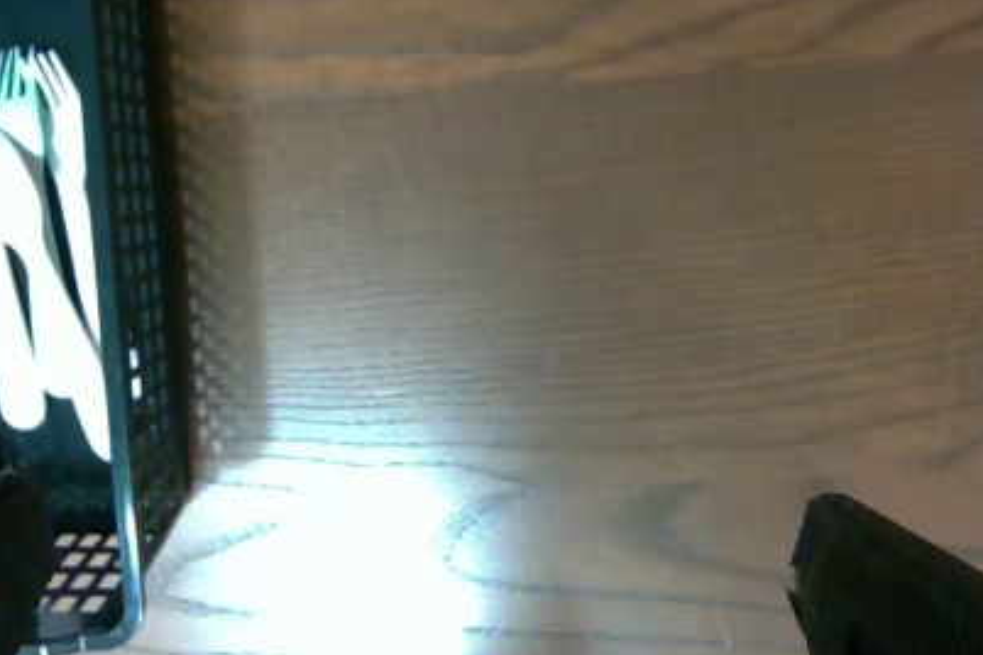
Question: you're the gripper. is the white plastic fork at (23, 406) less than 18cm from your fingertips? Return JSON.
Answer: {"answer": false}

